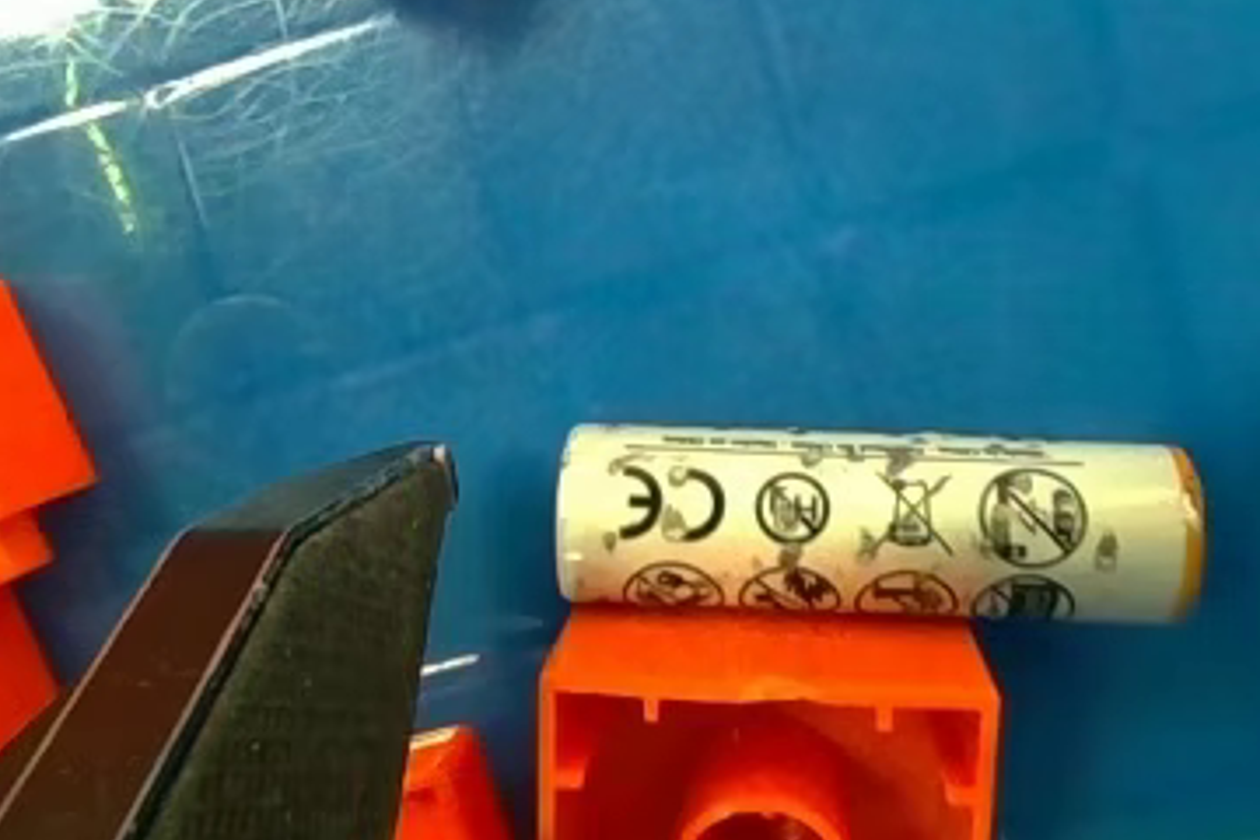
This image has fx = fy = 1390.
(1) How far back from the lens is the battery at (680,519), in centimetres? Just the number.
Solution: 10.5
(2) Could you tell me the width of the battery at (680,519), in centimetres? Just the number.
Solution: 1.4
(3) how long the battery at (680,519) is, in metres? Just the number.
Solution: 0.049
